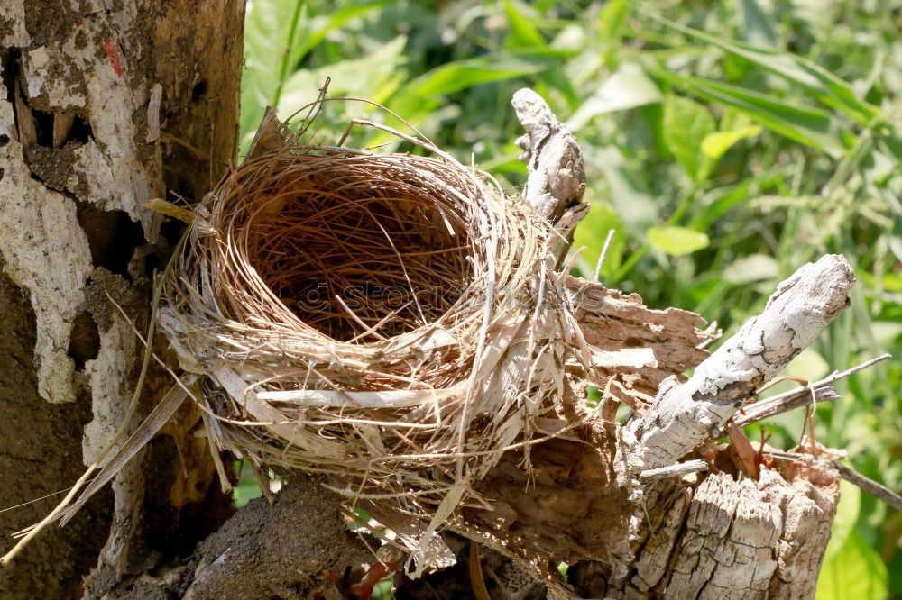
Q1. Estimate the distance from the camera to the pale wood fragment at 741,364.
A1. 389 mm

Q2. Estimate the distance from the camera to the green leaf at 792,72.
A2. 663 mm

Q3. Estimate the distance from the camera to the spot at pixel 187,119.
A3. 429 mm

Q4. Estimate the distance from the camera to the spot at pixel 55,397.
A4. 425 mm

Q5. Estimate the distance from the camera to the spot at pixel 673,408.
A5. 409 mm

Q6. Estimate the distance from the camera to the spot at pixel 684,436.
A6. 408 mm

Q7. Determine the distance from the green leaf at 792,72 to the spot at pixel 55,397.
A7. 415 mm

